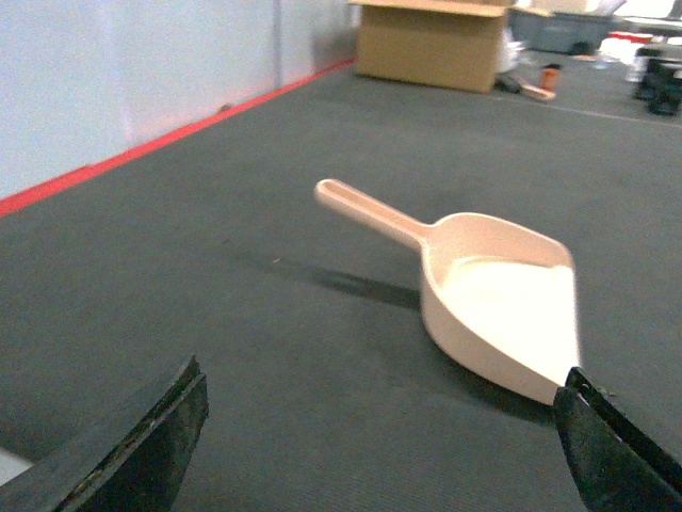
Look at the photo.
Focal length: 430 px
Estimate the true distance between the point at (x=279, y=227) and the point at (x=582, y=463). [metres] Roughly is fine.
0.50
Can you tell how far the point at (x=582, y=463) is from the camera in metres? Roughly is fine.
0.09
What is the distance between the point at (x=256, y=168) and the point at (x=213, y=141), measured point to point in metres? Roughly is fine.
0.17
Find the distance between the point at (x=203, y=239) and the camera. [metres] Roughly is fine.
0.53
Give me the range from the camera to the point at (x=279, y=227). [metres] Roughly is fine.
0.56
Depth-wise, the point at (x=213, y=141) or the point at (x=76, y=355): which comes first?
point at (x=76, y=355)
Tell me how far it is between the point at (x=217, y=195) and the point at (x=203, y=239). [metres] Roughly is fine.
0.13
